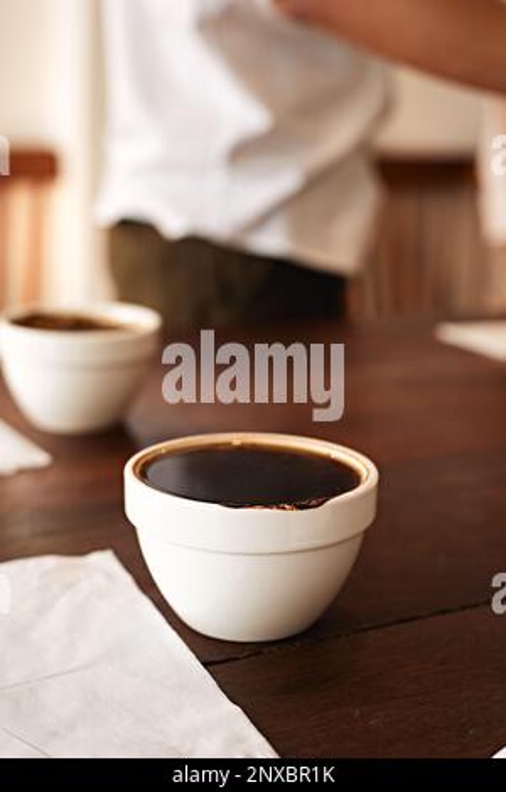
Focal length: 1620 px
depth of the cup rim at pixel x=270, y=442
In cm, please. 68.7
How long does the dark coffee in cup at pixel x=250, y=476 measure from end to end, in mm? 89
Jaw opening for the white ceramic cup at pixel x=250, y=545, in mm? 84
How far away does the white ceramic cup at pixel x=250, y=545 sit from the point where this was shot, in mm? 608
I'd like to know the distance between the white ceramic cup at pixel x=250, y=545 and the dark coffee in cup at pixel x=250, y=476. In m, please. 0.052
